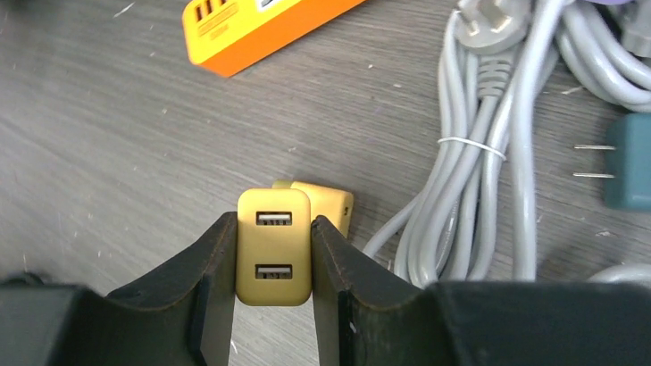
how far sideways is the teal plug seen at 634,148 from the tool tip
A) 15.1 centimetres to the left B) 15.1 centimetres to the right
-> B
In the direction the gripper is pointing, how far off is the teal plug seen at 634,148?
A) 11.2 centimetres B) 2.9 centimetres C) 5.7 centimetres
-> B
